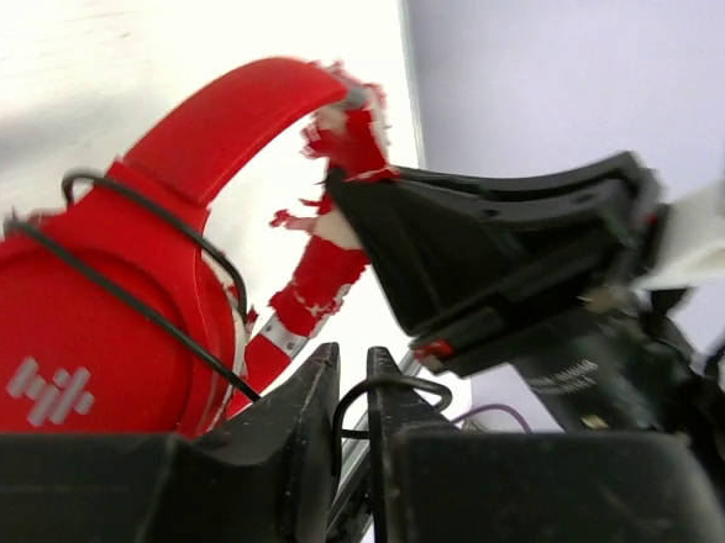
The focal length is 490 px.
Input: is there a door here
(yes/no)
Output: no
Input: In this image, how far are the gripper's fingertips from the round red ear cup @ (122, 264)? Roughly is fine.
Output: approximately 7 cm
